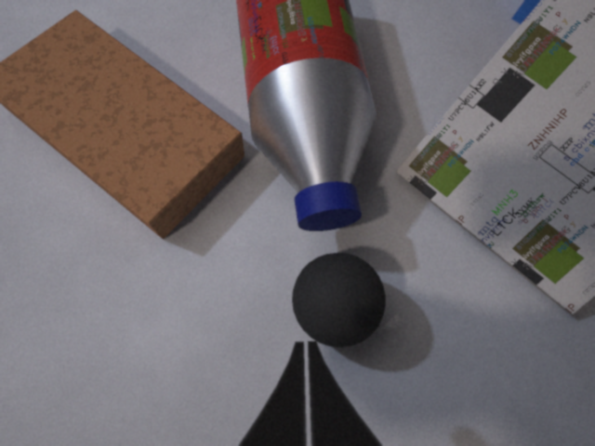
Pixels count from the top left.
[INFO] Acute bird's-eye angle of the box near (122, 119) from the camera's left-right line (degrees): 38
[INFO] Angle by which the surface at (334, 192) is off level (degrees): 4
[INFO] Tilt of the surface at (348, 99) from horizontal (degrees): 38
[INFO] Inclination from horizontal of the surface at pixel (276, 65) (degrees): 33
